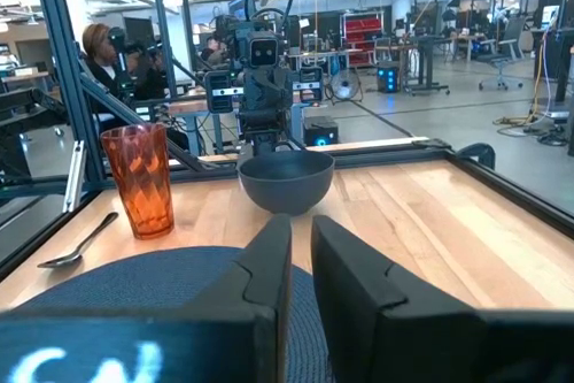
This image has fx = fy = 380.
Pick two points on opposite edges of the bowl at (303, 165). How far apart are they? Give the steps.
True size ≈ 13.2 cm
Opposite edges: (241, 182), (330, 182)
Apparent size = 330 - 241 = 89 px
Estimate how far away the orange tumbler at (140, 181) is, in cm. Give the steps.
True size ≈ 7.4 cm
Opposite edges: (117, 186), (169, 176)
Apparent size = sqrt((169 - 117)^2 + (186 - 176)^2) = 53 px
Distance from the camera = focal length * true size / apparent size = 380 * 7.4 / 53 = 53.1 cm
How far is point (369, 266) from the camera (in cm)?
7.2
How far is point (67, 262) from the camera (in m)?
0.496
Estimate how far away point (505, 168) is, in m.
2.497
